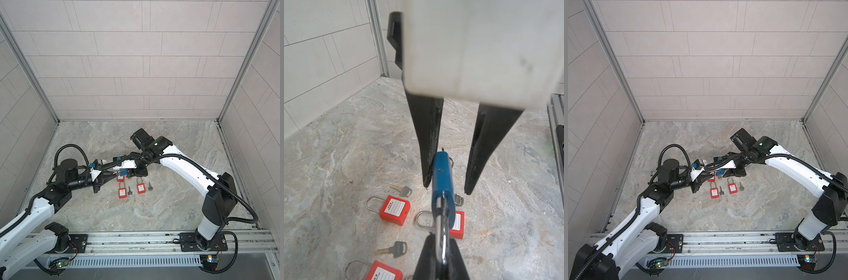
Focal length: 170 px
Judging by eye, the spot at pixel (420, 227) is 0.30 metres from the camera.
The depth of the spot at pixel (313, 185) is 0.40 metres.
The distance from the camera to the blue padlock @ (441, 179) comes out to 0.10 metres.
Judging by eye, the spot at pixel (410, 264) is 0.26 metres from the camera.
